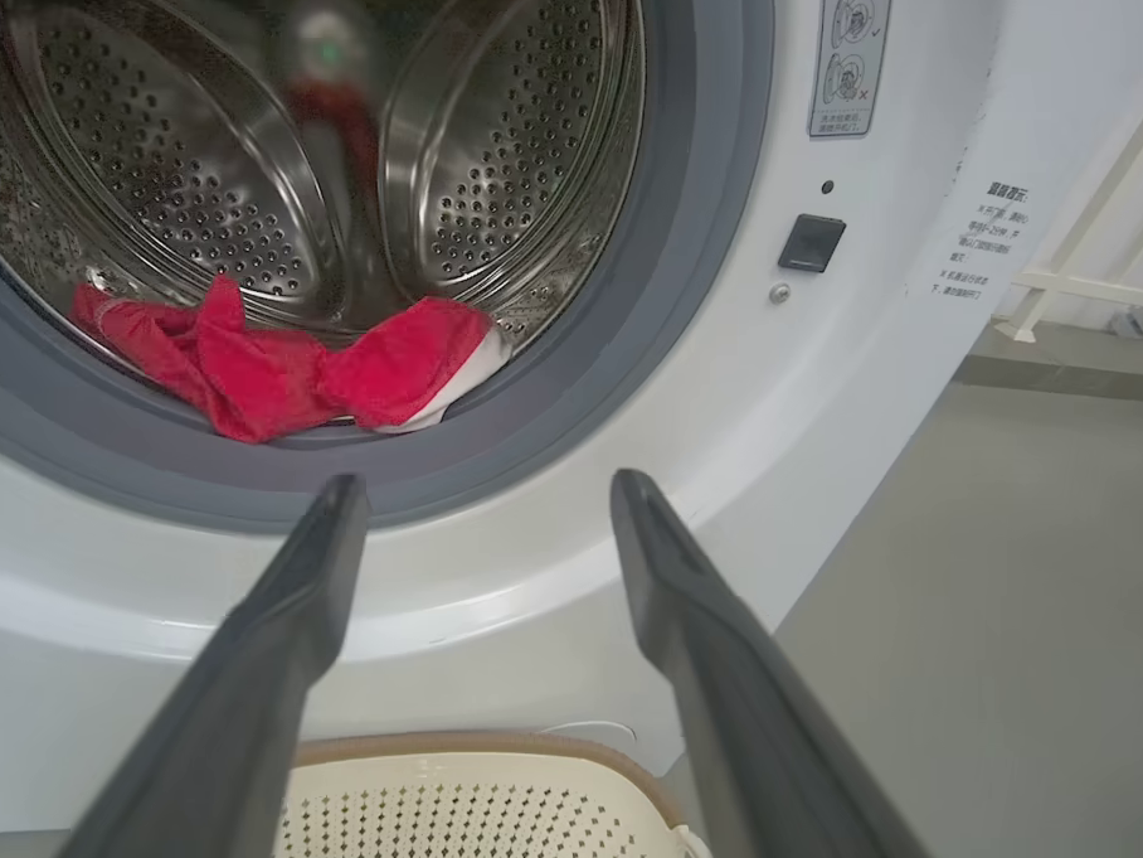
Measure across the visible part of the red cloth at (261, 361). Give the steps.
Actual size ≈ 16.8 cm
Endpoints: (108, 346), (447, 380)
Size in the image = √((447 − 108)² + (380 − 346)²) = 341 px
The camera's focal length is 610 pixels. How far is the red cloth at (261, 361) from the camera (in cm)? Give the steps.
Depth = focal length × actual size / size in the image = 610 × 16.8 / 341 = 30.1 cm
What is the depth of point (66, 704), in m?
0.309
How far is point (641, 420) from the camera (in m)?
0.282
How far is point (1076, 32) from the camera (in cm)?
18.9
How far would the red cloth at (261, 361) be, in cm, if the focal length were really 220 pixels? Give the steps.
Depth = focal length × actual size / size in the image = 220 × 16.8 / 341 = 10.8 cm
